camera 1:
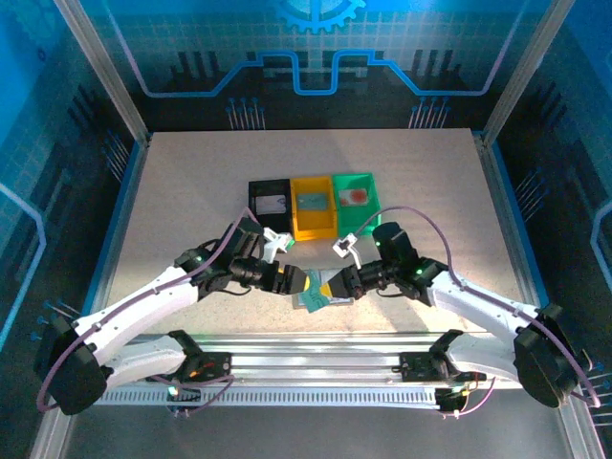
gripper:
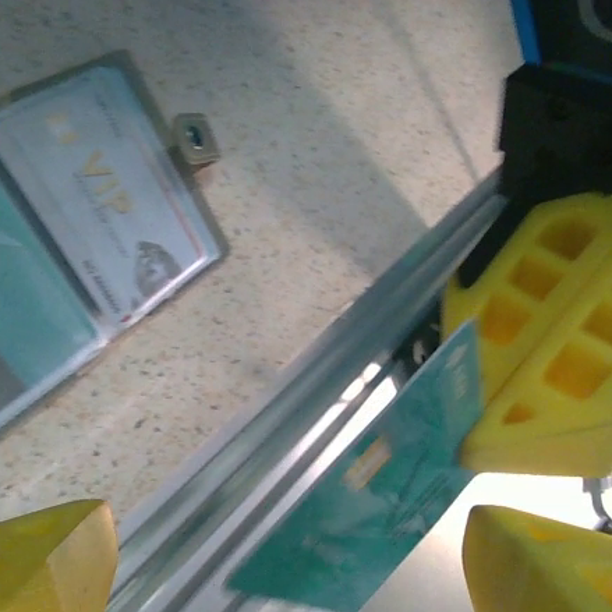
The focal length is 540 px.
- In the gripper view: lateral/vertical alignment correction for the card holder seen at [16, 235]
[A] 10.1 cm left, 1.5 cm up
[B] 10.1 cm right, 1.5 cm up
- [A]
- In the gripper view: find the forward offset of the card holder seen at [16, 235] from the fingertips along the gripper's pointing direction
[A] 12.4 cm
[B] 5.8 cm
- [A]
